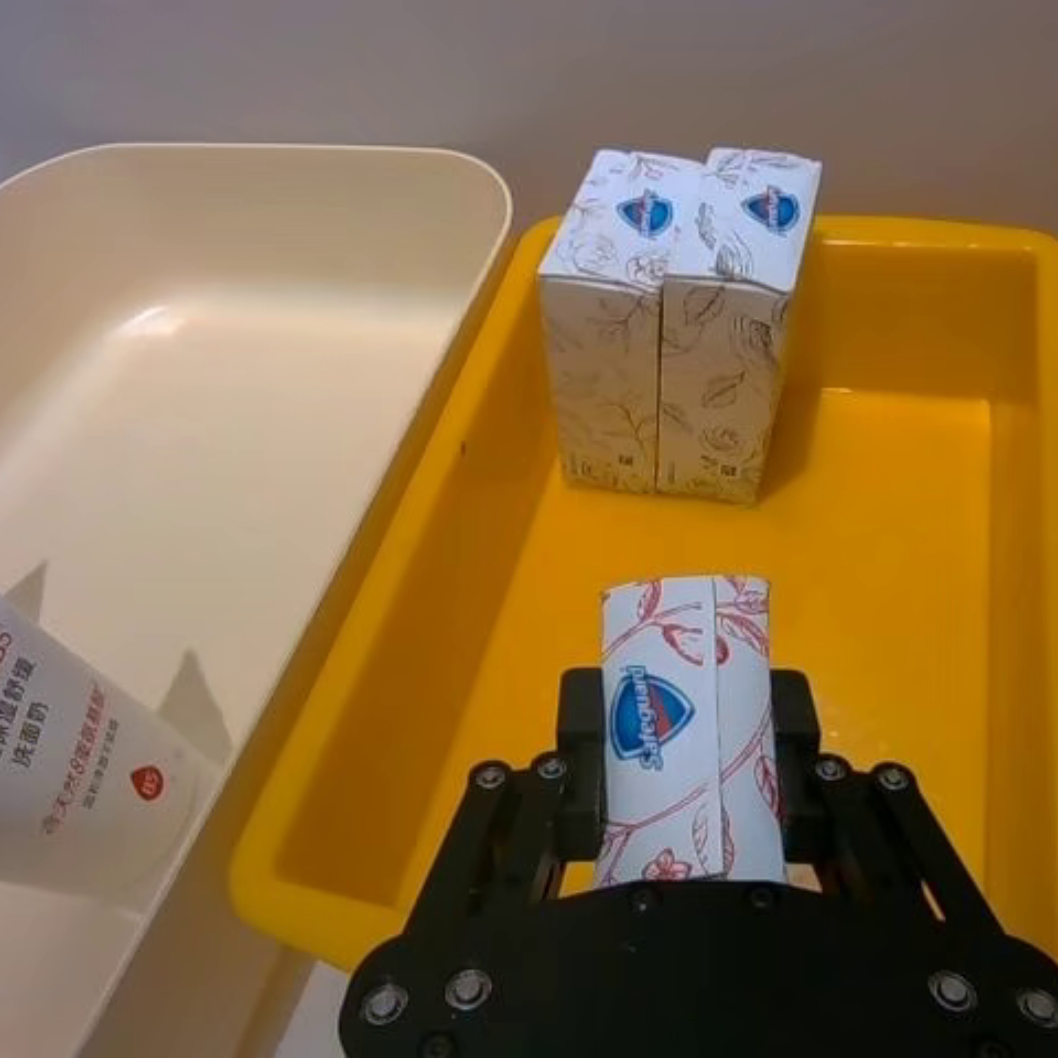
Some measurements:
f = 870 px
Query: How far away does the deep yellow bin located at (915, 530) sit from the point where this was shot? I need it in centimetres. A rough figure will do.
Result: 29cm, roughly.
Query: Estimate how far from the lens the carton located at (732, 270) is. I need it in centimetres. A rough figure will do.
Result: Around 23cm.
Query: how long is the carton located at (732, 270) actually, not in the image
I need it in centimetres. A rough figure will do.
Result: I'd guess 11cm.
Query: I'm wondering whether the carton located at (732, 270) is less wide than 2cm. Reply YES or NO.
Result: NO
